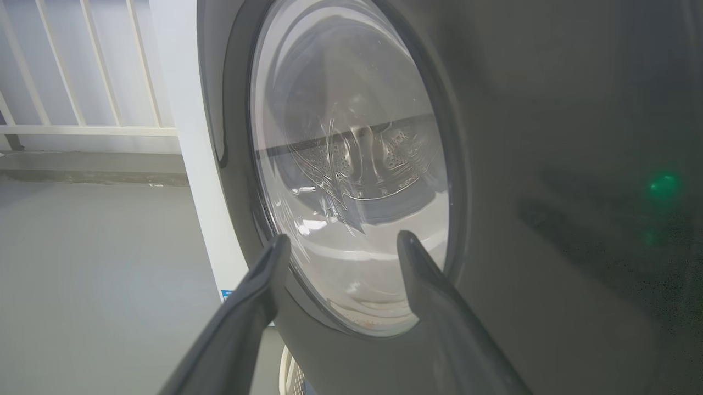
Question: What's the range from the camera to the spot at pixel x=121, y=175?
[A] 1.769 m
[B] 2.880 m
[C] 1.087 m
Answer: C

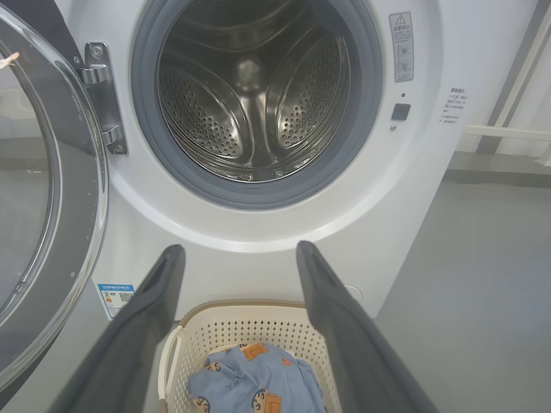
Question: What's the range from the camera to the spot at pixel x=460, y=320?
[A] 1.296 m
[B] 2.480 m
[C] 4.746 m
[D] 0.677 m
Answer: D

